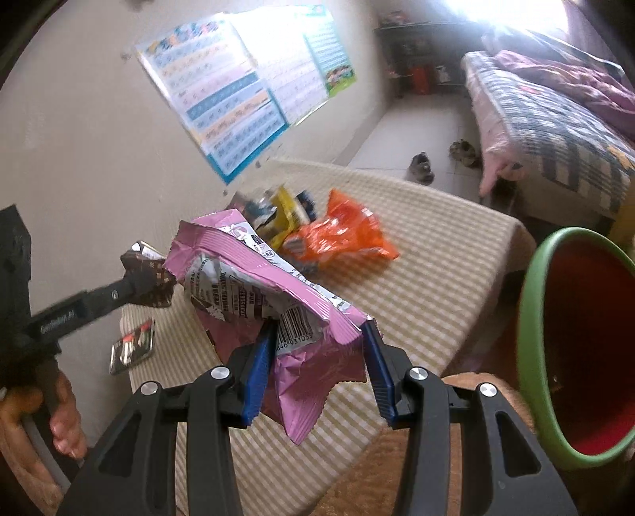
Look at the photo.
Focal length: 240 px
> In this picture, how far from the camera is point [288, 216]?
The camera is 27.1 centimeters from point [288, 216].
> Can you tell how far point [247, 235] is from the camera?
Its depth is about 12.7 centimeters.
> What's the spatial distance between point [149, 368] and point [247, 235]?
34.3 centimeters or so.
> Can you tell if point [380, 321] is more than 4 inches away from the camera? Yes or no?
Yes
